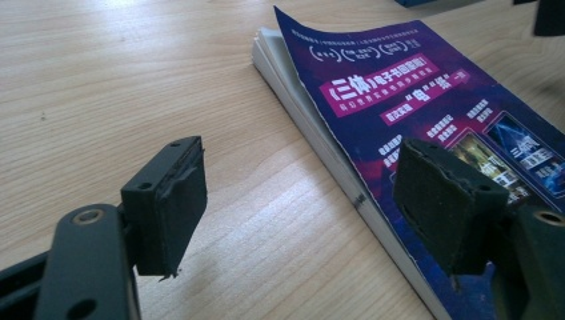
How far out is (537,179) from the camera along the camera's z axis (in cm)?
18.2

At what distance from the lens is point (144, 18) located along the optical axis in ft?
0.726

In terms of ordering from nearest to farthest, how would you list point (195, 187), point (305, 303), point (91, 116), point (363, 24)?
point (195, 187)
point (305, 303)
point (91, 116)
point (363, 24)

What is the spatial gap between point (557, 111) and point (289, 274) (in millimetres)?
277

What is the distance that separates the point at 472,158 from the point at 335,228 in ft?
0.348

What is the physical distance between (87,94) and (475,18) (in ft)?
1.285

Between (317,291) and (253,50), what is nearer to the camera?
(317,291)

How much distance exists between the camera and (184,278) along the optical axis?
124 millimetres

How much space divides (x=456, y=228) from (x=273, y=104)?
140 mm

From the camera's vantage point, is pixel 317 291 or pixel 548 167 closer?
pixel 317 291

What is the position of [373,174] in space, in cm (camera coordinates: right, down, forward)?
(4.9, 0.7, 15.4)

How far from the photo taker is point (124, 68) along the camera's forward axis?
0.615 feet

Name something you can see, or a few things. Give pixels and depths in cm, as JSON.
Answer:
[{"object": "magazine", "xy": [427, 114], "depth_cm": 20.0}]

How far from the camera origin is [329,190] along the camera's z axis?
6.39 inches

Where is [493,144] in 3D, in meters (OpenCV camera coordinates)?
(0.143, -0.010, 0.194)

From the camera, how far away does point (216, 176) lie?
6.09 inches

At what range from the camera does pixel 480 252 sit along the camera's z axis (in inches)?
2.86

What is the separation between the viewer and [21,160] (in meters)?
0.141
